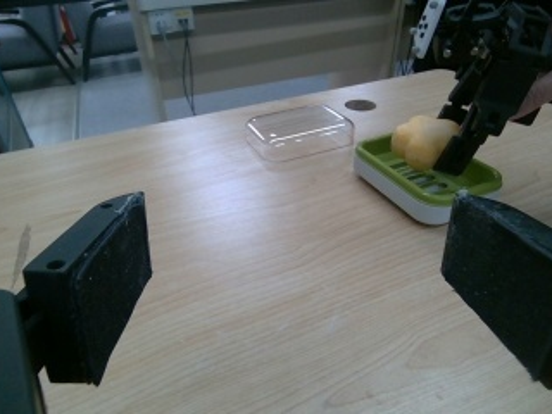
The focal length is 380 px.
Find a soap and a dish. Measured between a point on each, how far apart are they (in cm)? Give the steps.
Soap: at (421, 138), depth ≈ 34.5 cm
Dish: at (489, 181), depth ≈ 34.4 cm
Difference in the image plane ≈ 7.4 cm
Depth difference = 34.5 - 34.4 = 0.1 cm
Distance = √(difference in the image plane² + depth difference²) = √(7.4² + 0.1²) = 7.4 cm
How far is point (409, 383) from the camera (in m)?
0.230
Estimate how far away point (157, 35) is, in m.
1.419
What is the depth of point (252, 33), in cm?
150.3
